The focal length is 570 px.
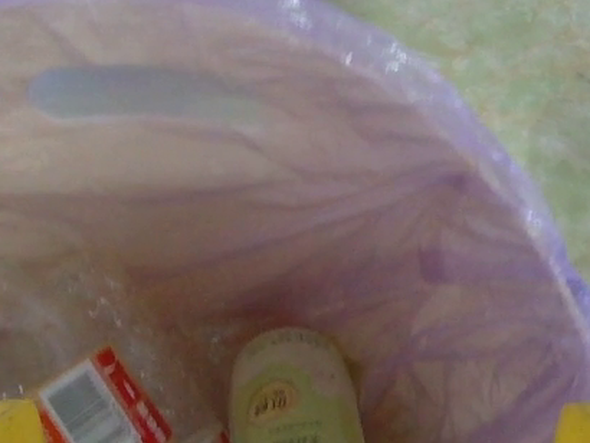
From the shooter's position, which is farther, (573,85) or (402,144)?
(573,85)

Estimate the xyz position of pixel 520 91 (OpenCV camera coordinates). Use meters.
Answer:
(0.231, -0.134, 0.578)

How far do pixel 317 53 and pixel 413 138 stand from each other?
38mm

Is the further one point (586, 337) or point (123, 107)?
point (123, 107)

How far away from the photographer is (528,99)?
0.57 m

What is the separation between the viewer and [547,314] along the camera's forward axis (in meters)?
0.14

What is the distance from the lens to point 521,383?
0.516ft

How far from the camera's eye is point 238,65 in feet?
0.59

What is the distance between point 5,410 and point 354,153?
0.425 feet

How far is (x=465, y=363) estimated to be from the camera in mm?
178

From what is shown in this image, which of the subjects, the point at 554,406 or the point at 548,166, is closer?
the point at 554,406

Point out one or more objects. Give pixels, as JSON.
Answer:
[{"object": "red-label bottle", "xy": [89, 442]}, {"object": "green-label bottle", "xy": [294, 427]}]

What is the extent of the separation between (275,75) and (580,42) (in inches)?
22.24

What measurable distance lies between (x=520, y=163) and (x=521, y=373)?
41.6 cm

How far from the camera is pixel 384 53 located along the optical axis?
0.16 meters

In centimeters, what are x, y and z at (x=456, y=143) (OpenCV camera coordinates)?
(4.4, -2.1, 15.4)

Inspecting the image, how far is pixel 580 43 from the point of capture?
0.62m

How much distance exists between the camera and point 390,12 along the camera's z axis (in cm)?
62.7
